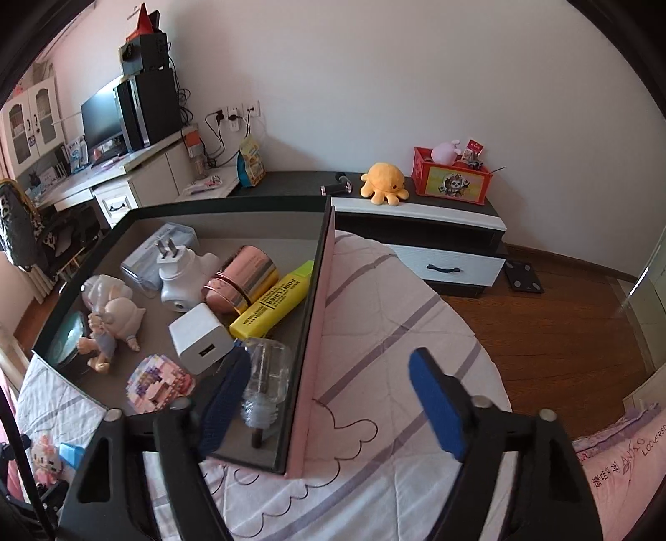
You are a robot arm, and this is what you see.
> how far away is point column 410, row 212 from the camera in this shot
It's 91.8 cm away.
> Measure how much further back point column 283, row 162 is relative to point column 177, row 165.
Around 21.4 cm deeper.
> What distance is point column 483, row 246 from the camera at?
It's 96.5 cm away.
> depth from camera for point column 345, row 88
I'd say 92.8 cm.
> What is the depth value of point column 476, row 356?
About 17.6 cm.
